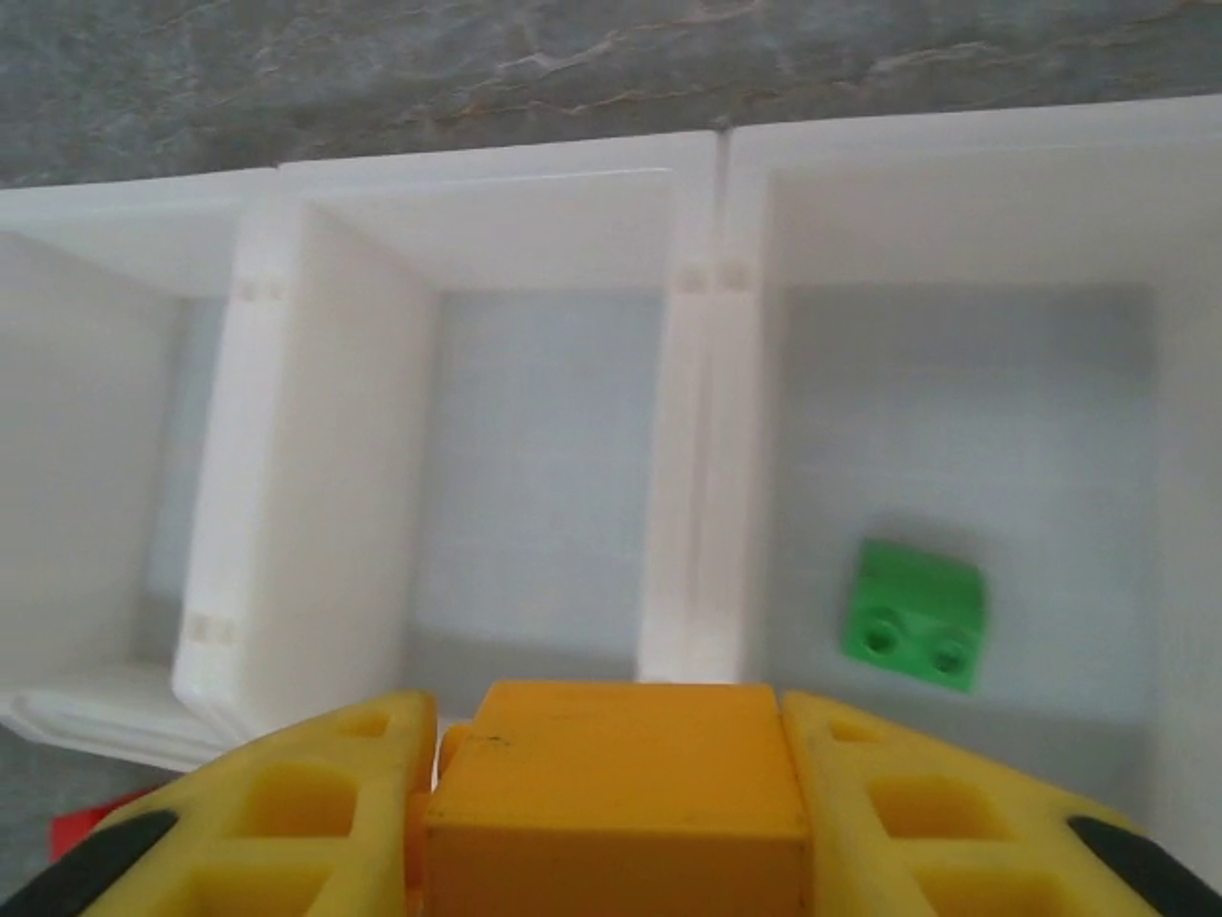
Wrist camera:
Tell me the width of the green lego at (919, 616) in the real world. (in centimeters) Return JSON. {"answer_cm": 3.1}
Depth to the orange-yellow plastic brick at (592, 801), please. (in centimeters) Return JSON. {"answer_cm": 6.7}
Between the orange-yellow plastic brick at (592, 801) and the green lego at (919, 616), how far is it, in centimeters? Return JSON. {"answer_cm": 13.8}
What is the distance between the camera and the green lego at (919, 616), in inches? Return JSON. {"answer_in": 7.2}
